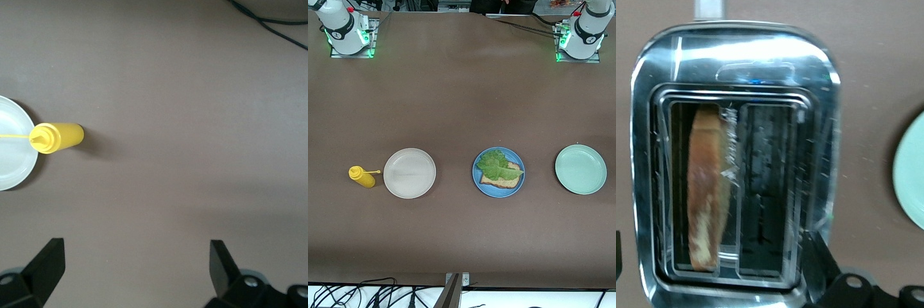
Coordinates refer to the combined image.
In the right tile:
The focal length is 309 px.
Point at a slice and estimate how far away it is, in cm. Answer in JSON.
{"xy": [706, 189], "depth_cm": 18.1}
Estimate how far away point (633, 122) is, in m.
0.223
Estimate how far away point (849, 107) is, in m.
0.387
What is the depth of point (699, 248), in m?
0.189
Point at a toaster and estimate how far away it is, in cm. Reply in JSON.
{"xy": [738, 50], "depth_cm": 20.4}
